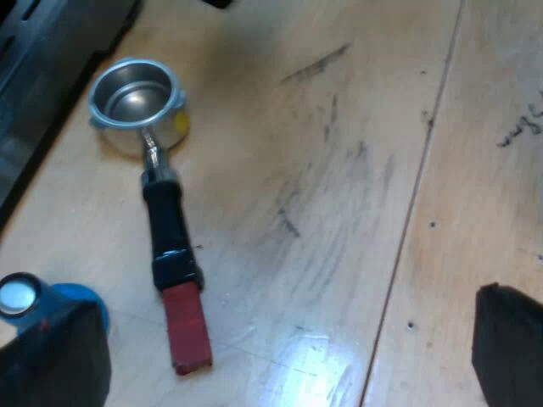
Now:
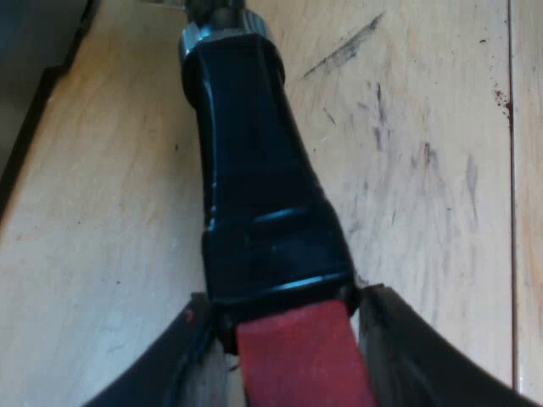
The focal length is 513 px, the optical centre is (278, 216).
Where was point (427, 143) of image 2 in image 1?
[361, 142]
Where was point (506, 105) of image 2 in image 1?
[428, 122]
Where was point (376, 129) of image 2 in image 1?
[326, 127]
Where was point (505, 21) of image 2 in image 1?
[444, 60]
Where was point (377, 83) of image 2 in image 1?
[335, 94]
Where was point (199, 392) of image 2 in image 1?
on the gripper
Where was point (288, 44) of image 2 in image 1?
[275, 57]
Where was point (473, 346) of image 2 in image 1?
[361, 283]
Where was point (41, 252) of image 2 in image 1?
[71, 178]
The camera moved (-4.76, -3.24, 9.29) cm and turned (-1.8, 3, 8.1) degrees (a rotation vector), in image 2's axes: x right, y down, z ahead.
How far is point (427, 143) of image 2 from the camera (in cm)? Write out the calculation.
Match in image 1: (361, 142)
Lens distortion: small
Without the rotation = (361, 142) rotated by (1.8, -3, -8.1) degrees = (322, 117)
Disparity in x = 322 - 427 = -105 px
Pixels from centre = 322 - 278 = 44 px
Depth = (focal length * move right - pixels from centre * move ahead) / disparity = (513 * (-4.76) - 44 * 9.29) / (-105) = (-2441.88 - 408.76) / (-105) = -2850.64 / (-105) = 27.1 cm
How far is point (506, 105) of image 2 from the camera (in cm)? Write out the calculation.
Match in image 1: (428, 122)
Lens distortion: small
Without the rotation = (428, 122) rotated by (1.8, -3, -8.1) degrees = (385, 88)
Disparity in x = 385 - 506 = -121 px
Pixels from centre = 385 - 278 = 107 px
Depth = (focal length * move right - pixels from centre * move ahead) / disparity = (513 * (-4.76) - 107 * 9.29) / (-121) = (-2441.88 - 994.03) / (-121) = -3435.91 / (-121) = 28.4 cm
